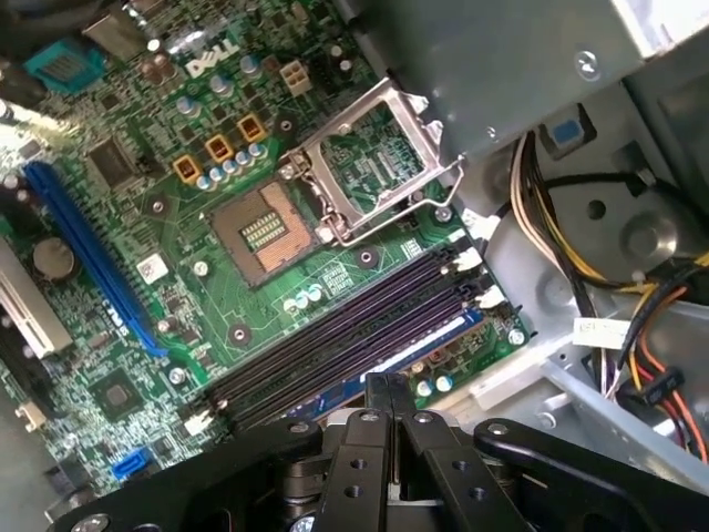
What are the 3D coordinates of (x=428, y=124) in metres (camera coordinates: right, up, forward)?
(0.031, 0.063, 0.187)

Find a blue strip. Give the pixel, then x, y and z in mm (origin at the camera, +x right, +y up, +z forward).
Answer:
(404, 355), at (22, -37, 194)

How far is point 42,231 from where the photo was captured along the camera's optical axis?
0.699ft

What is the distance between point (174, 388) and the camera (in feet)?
0.732

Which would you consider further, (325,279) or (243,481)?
(325,279)

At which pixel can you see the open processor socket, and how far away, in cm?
[260,226], 21.5 cm

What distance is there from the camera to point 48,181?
0.672ft

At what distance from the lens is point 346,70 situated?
0.199 meters

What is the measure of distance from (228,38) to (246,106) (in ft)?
0.110

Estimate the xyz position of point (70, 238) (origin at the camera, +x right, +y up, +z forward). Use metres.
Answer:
(-0.136, 0.015, 0.207)

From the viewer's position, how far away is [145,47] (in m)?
0.207

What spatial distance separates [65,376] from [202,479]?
180 mm

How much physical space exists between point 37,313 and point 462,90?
0.705ft

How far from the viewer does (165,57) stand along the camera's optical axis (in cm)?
20.3

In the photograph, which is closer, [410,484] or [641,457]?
[410,484]

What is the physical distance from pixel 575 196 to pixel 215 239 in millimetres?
184

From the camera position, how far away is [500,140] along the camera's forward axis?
0.474 feet

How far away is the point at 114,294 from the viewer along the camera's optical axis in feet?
0.686

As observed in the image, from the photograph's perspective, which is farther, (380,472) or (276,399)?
(276,399)
